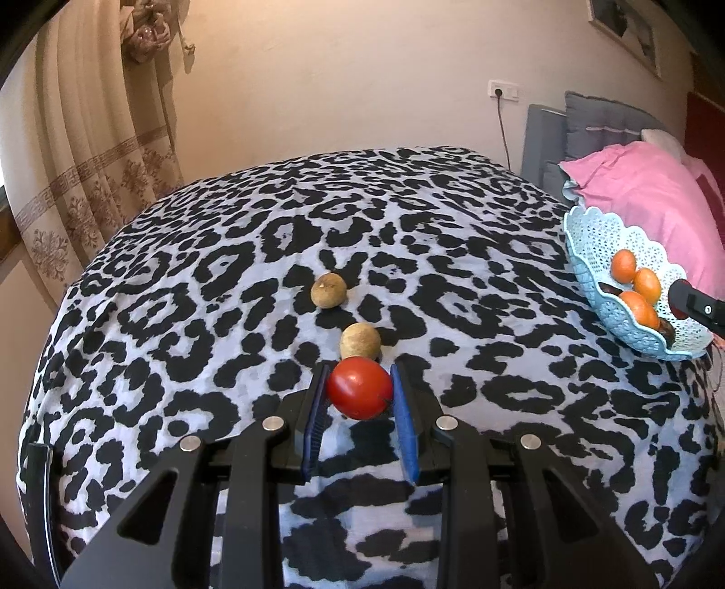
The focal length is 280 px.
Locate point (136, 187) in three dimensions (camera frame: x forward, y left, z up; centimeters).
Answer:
(67.4, 77.0, 38.4)

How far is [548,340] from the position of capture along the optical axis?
18.0cm

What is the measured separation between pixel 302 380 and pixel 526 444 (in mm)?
139

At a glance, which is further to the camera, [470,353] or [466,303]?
[466,303]

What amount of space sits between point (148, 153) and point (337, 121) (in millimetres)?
840

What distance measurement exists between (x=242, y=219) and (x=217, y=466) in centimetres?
30.9

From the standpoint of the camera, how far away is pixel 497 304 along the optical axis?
0.688ft

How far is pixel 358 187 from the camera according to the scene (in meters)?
0.368

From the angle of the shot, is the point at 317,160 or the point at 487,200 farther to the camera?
the point at 317,160

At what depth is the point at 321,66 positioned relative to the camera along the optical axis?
82.9 cm

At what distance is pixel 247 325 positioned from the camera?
0.206 m

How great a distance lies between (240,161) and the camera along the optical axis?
1051 millimetres

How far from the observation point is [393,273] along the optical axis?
242 mm

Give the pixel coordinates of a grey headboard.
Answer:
(589, 123)

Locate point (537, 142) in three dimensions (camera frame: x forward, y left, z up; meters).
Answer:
(1.020, -0.891, 0.787)

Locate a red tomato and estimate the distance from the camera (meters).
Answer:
(359, 388), 0.108 meters

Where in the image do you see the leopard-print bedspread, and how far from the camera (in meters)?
(227,272), 0.251 meters

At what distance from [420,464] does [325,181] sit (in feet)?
1.340

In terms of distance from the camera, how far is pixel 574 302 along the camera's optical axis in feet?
0.679

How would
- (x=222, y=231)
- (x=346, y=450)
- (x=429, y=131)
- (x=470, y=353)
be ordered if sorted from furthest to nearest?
(x=429, y=131)
(x=222, y=231)
(x=470, y=353)
(x=346, y=450)
